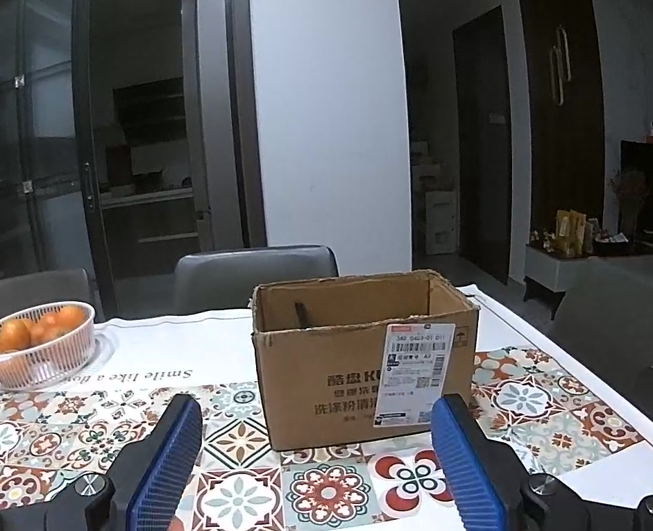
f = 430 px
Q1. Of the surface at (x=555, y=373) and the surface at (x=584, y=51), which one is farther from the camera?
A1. the surface at (x=584, y=51)

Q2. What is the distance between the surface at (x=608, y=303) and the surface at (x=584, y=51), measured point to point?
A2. around 2.6 m

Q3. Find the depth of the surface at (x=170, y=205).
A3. around 3.4 m

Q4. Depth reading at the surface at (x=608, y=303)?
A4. around 0.6 m

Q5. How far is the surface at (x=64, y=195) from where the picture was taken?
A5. around 1.6 m

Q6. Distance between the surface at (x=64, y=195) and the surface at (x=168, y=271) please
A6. around 1.9 m

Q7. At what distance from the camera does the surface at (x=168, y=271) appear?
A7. around 3.5 m

